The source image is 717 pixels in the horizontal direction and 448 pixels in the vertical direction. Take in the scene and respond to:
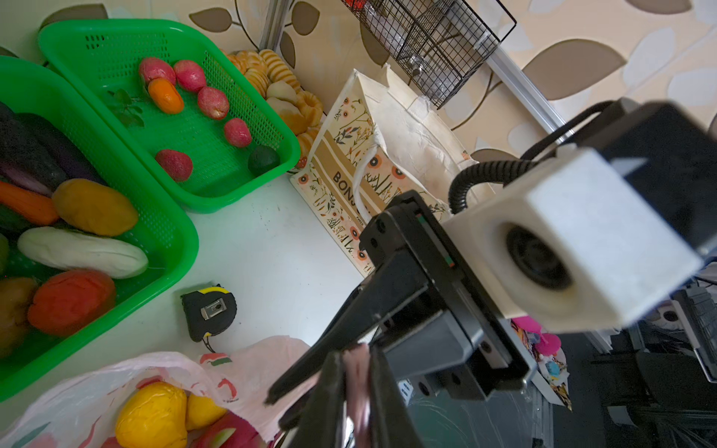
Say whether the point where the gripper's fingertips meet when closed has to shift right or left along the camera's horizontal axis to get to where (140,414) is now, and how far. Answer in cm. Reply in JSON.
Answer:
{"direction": "left", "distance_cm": 24.2}

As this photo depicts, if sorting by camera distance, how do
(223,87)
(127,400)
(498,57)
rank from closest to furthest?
(127,400)
(498,57)
(223,87)

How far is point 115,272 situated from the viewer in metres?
0.344

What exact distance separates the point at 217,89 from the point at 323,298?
0.481m

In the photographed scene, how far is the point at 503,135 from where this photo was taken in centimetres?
57.4

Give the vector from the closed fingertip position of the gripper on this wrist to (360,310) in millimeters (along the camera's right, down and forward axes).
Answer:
(2, -16, 12)

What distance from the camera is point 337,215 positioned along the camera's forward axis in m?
0.592

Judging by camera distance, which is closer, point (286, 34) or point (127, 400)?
point (127, 400)

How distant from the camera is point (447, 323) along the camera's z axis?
106 millimetres

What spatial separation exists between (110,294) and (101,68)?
406 millimetres

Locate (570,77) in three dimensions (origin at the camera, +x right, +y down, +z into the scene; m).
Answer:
(0.397, -0.256, 0.467)

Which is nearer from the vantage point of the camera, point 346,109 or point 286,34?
point 346,109

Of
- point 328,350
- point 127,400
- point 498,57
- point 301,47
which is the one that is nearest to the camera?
point 328,350

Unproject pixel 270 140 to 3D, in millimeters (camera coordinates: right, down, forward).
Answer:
(-195, -174, 562)

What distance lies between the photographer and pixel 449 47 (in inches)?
20.35

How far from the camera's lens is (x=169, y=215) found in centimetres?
35.9

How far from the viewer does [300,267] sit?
20.82 inches

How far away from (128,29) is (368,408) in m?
0.688

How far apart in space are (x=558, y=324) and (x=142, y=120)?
65.2 centimetres

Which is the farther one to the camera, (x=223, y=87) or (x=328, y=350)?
(x=223, y=87)

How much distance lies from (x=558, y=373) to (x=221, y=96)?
1.139m

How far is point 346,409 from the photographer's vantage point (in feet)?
0.262

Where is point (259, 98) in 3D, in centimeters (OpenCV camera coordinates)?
(-21.4, -25.3, 54.2)

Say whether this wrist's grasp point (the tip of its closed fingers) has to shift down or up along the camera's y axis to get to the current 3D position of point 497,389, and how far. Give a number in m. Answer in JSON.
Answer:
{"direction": "down", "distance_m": 0.024}

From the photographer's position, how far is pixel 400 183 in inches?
17.91

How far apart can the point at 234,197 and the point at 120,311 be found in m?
0.200

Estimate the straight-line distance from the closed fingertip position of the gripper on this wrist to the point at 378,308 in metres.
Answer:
0.024
